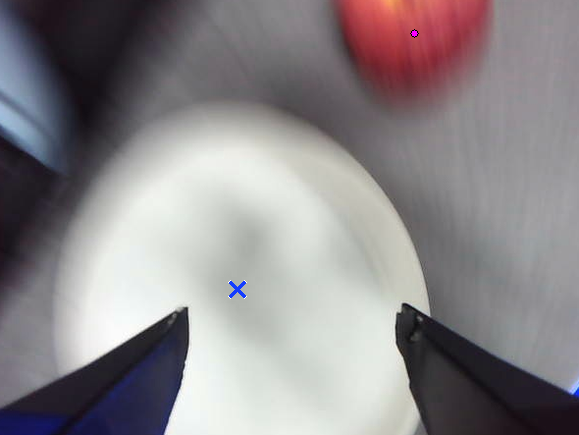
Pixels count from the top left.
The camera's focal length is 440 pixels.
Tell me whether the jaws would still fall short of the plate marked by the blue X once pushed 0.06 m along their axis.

Yes.

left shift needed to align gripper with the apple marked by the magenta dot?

No.

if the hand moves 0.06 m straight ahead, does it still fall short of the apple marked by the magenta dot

Yes.

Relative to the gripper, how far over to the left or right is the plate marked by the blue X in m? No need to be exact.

Left by 0.03 m.

